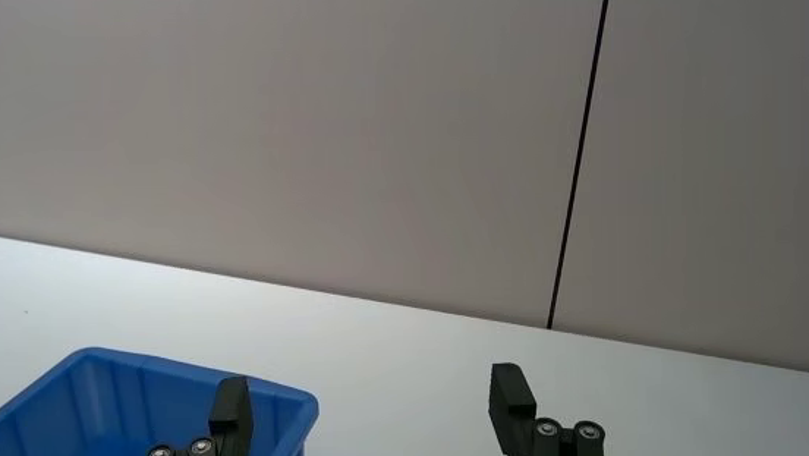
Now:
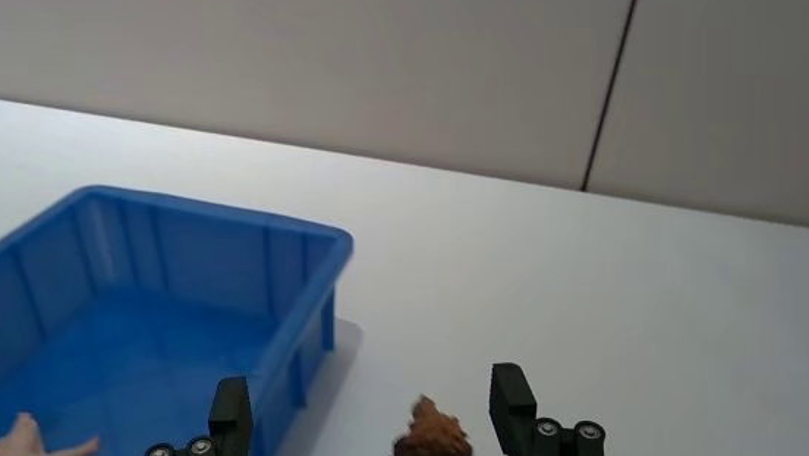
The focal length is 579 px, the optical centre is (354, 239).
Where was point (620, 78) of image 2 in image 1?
[572, 227]
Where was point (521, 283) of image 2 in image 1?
[484, 427]
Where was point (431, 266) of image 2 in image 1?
[401, 410]
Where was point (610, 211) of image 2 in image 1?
[573, 348]
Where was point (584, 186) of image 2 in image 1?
[549, 323]
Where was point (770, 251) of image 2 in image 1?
[723, 387]
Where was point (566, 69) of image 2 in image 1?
[523, 219]
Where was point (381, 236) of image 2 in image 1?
[356, 380]
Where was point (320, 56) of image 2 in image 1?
[302, 206]
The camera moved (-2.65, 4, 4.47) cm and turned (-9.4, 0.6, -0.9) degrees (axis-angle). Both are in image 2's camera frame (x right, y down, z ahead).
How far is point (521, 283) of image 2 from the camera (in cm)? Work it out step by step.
Same point in image 1: (484, 427)
Lens distortion: small
Corrected for the turn = (484, 427) rotated by (9.4, -0.6, 0.9) degrees = (471, 328)
Parallax in x = 471 - 521 = -50 px
Pixels from centre = 471 - 354 = 117 px
Depth = (focal length * move right - pixels from centre * move ahead) / parallax = (579 * (-2.65) - 117 * 4.47) / (-50) = (-1534.35 - 522.99) / (-50) = -2057.34 / (-50) = 41.1 cm
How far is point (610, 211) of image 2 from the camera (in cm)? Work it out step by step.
Same point in image 1: (573, 348)
Lens distortion: small
Corrected for the turn = (573, 348) rotated by (9.4, -0.6, 0.9) degrees = (561, 255)
Parallax in x = 561 - 610 = -49 px
Pixels from centre = 561 - 354 = 207 px
Depth = (focal length * move right - pixels from centre * move ahead) / parallax = (579 * (-2.65) - 207 * 4.47) / (-49) = (-1534.35 - 925.29) / (-49) = -2459.64 / (-49) = 50.2 cm
